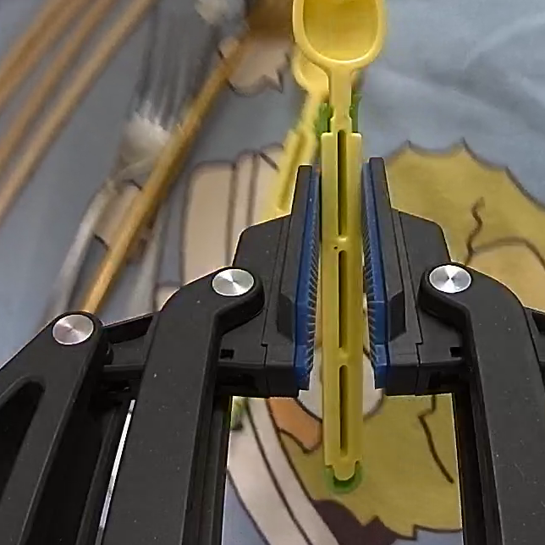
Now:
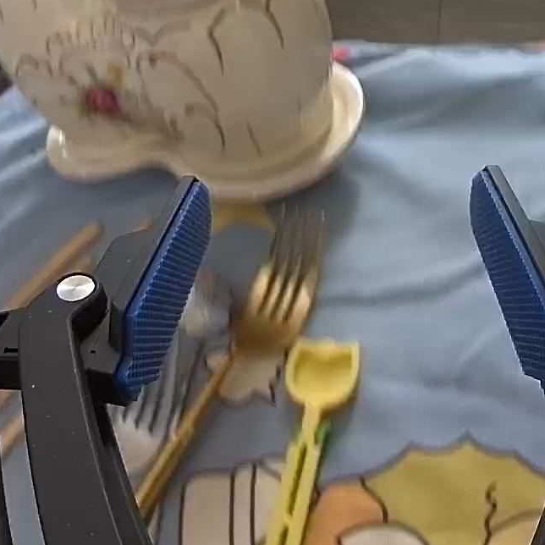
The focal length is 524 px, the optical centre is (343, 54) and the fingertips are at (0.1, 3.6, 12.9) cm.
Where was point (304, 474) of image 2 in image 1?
[300, 164]
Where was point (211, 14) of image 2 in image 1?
out of view
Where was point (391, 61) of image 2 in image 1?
out of view
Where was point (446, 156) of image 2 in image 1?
out of view
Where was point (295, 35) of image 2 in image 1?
out of view
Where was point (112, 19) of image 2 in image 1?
out of view
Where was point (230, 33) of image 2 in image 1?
out of view
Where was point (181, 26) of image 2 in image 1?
out of view
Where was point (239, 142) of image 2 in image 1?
out of view
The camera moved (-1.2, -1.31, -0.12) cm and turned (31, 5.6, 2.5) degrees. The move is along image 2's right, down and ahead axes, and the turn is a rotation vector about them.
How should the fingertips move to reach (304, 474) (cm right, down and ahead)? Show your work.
In image 1: (300, 164)
Lens distortion: too large to triangulate
Depth ~ 12.0 cm
Right of the camera ~ -1.2 cm
Down from the camera ~ 12.7 cm
Offset = (right, down, depth) - fingertips = (-1.2, 12.7, 12.0) - (0.1, 3.6, 12.9) = (-1.3, 9.1, -0.9) cm
Between the fingers? no
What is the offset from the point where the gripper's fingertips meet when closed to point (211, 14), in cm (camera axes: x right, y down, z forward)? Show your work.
In image 1: out of view, so can't triangulate
Depth ~ 17.8 cm
Right of the camera = (x - centre x) * depth / focal length = (211 - 343) * 17.8 / 524 = -4.5 cm
Down from the camera = (y - centre y) * depth / focal length = (14 - 54) * 17.8 / 524 = -1.4 cm
Offset = (right, down, depth) - fingertips = (-4.5, -1.4, 17.8) - (0.1, 3.6, 12.9) = (-4.6, -5.0, 4.9) cm
Between the fingers? no
